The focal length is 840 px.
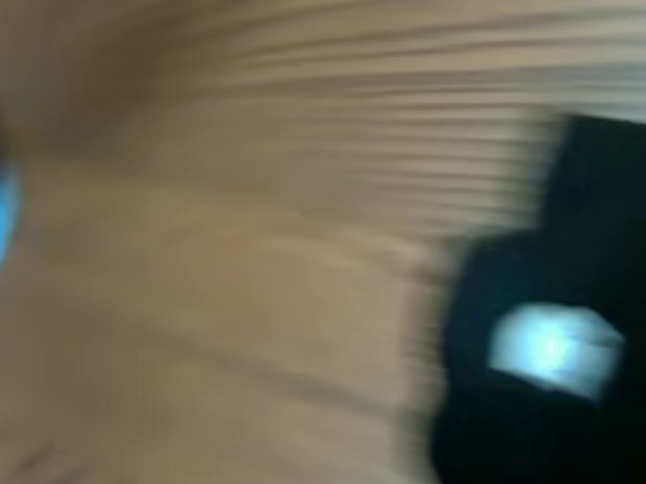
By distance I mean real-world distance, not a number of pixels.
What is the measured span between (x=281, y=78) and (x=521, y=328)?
160mm

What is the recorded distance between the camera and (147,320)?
0.440 meters

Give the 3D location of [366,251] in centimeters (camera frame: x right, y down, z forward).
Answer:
(2.0, 0.4, 37.3)

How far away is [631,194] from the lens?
12.31 inches

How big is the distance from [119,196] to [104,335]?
75mm

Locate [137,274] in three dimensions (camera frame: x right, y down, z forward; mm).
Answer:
(-95, 17, 442)

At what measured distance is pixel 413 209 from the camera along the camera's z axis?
1.182ft

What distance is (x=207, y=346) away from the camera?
0.421m

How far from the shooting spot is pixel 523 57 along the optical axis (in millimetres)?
333

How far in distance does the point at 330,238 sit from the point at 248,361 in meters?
0.076

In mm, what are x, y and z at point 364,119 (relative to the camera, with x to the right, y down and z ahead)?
(19, -54, 371)

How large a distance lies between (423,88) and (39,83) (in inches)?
9.15

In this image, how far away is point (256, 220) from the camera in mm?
402

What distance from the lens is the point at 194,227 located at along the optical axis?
42.2cm

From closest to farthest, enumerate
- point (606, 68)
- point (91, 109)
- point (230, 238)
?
point (606, 68) < point (230, 238) < point (91, 109)

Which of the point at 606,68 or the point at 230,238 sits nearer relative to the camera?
the point at 606,68

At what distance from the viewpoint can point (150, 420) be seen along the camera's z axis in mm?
442

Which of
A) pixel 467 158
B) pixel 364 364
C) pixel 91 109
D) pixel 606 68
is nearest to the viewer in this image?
pixel 606 68

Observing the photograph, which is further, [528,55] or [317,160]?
[317,160]

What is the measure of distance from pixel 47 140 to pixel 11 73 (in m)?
0.048

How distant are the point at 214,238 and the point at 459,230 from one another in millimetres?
128

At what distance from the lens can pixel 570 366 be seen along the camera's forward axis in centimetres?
32.6
